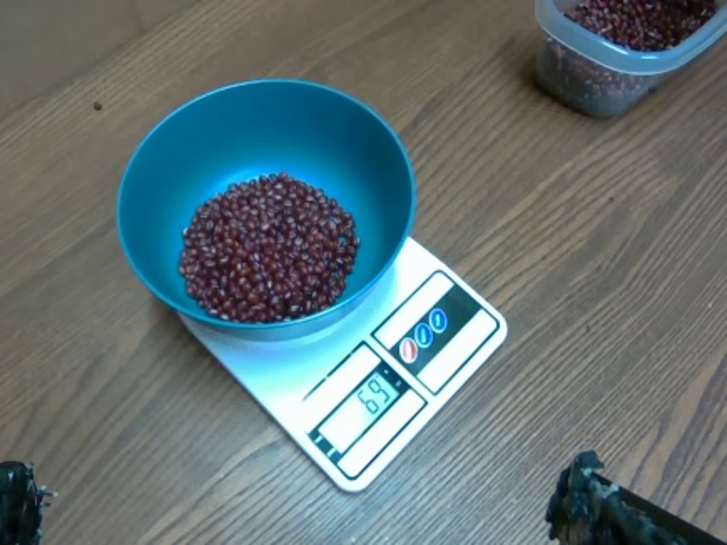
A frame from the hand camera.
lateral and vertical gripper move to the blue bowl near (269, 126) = left 2.2 centimeters and up 1.9 centimeters
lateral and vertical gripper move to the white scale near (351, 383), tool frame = right 3.0 centimeters and down 12.1 centimeters
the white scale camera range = 33.6 centimeters
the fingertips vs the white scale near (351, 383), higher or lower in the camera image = lower
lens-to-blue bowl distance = 36.0 centimeters
